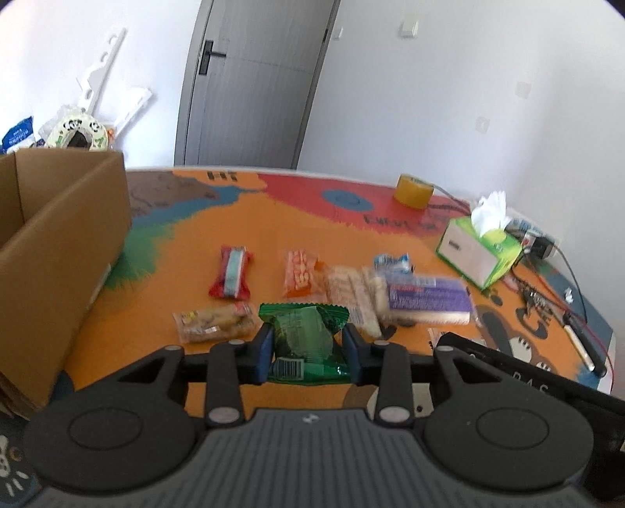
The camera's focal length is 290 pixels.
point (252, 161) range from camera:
188.3 cm
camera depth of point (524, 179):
64.8 cm
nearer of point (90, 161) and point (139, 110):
point (90, 161)
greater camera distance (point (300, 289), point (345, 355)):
point (300, 289)
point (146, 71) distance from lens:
121.4 cm
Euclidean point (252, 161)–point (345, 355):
194.6 cm
